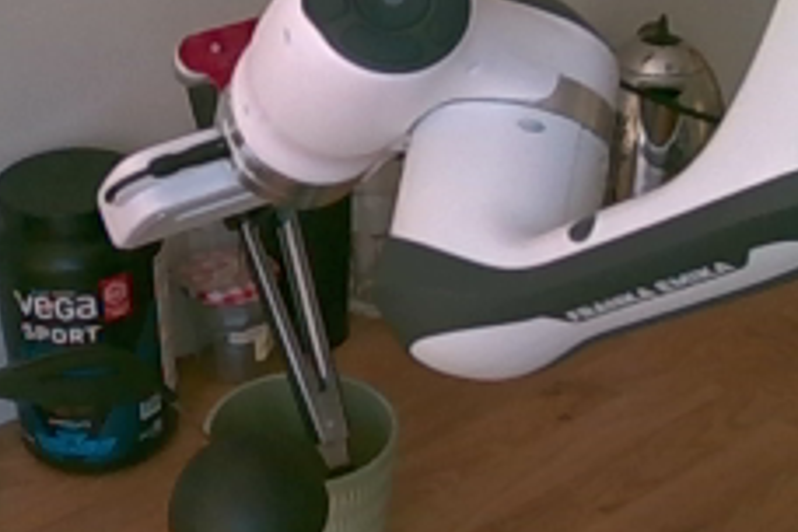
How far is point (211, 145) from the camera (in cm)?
71.9
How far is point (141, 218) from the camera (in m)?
0.733
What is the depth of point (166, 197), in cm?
72.4
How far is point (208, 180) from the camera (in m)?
0.732
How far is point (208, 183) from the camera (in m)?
0.732
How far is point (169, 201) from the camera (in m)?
0.725
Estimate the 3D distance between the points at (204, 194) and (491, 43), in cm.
19.6
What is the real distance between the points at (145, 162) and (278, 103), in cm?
11.3
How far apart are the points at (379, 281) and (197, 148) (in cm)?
14.0
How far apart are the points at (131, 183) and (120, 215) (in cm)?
3.6
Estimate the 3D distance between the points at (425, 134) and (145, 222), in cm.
17.7
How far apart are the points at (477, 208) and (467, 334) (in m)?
0.056
